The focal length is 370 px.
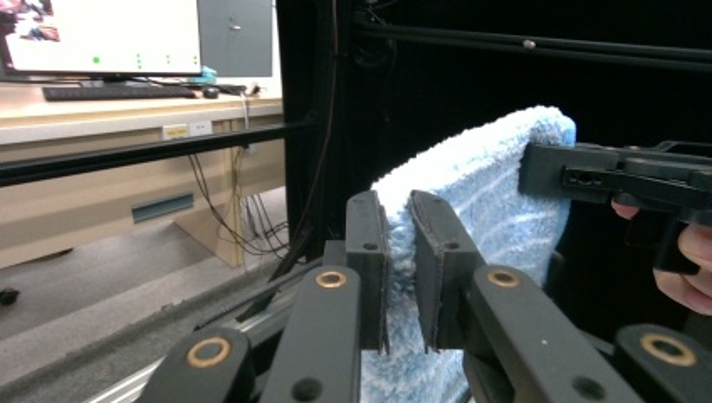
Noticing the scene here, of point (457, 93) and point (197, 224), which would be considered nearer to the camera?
point (457, 93)

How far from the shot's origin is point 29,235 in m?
1.04

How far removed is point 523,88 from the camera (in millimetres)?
977

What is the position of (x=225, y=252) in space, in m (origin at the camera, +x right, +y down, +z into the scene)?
(-0.589, 0.229, 1.642)

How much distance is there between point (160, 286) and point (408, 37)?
1326 millimetres

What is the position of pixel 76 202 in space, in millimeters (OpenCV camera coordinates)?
(-849, 1, 1095)

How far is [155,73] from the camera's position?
1.40 meters

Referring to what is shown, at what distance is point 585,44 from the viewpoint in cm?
80.6

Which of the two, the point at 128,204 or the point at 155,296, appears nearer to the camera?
the point at 128,204

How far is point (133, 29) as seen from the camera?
1300 millimetres

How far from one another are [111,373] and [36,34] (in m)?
1.09

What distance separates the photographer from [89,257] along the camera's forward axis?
1.59m

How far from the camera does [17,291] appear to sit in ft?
4.35

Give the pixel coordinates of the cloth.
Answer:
(471, 227)

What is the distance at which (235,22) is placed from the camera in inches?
161.73

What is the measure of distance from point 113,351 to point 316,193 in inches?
33.36

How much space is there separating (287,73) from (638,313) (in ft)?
3.97

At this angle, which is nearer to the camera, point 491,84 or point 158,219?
point 491,84
